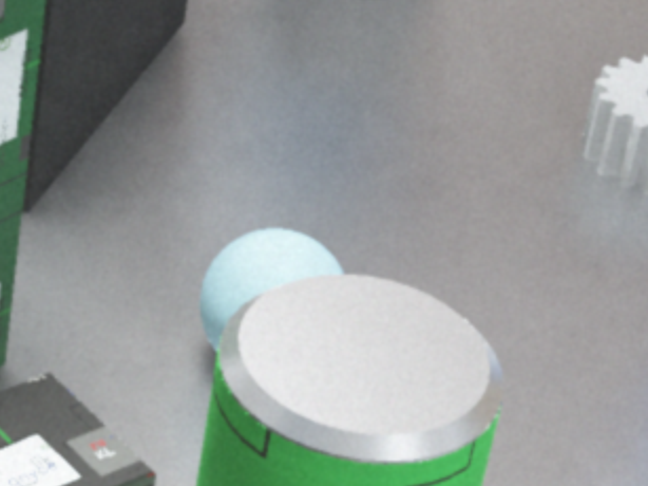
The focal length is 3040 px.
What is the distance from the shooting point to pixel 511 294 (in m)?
0.925

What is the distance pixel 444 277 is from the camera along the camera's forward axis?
92.7cm

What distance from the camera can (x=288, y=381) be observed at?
0.680 meters

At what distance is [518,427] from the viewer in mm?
874

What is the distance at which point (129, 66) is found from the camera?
3.187 feet

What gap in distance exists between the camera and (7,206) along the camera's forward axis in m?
0.823

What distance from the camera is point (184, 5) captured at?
1.010 meters

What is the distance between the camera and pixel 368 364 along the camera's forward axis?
68.9cm
